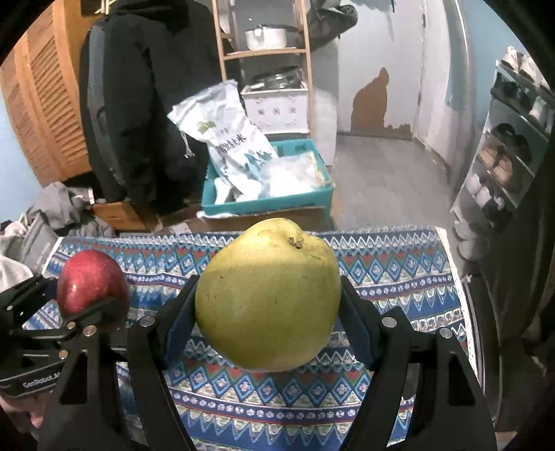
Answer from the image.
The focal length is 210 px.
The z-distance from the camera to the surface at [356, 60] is 104.1 cm.
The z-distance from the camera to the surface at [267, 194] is 57.1 cm.
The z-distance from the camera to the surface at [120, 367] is 25.6 cm.
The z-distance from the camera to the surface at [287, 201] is 54.0 cm.
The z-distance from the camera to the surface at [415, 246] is 34.9 cm.
